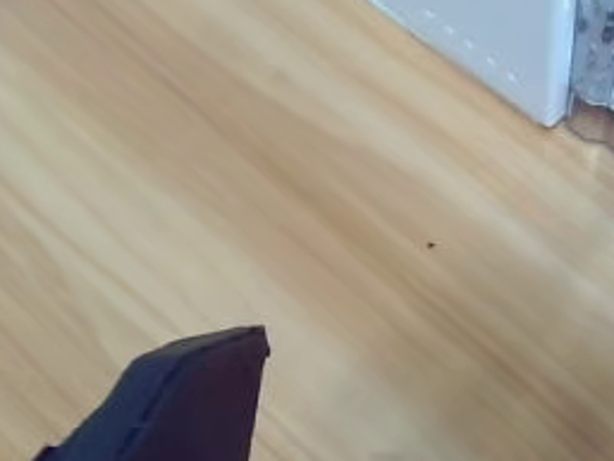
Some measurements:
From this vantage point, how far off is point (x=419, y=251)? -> 303 millimeters
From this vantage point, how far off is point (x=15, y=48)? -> 406 millimeters
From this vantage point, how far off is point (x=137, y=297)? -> 328 millimeters
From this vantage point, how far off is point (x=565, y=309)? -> 274 millimeters
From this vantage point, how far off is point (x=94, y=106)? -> 378 millimeters
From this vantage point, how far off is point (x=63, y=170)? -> 367 millimeters
